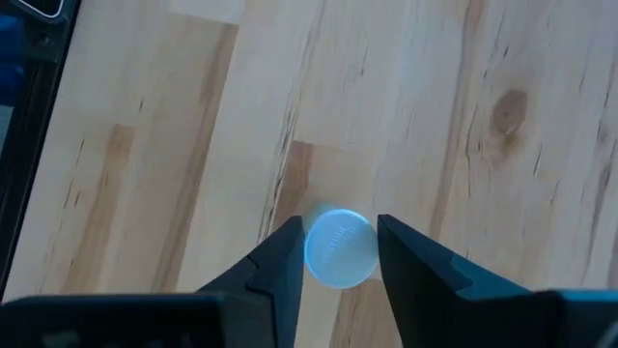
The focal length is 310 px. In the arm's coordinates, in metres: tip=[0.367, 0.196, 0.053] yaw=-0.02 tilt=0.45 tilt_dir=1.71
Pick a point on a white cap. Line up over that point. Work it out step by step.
White cap: at (342, 237)
Where the gripper would land: (345, 226)
Offset right in the picture ≈ -0.001 m
Offset up in the picture ≈ -0.003 m
Picture right, in the arm's axes = (cos(yaw), sin(yaw)) = (cos(-0.02), sin(-0.02)) = (1.000, -0.020)
Picture up, in the arm's axes = (-sin(yaw), cos(yaw)) = (0.020, 1.000)
Move = offset right * picture right + offset up * picture up = -0.001 * (1.000, -0.020) + (-0.003) * (0.020, 1.000) = (-0.001, -0.003) m
Target = tip + move = (0.367, 0.196) + (-0.001, -0.003) = (0.366, 0.193) m
Length of the move = sqrt((-0.001)^2 + (-0.003)^2) = 0.003 m
Lined up before the move (within 0.02 m)? 0.003 < 0.02, so yes
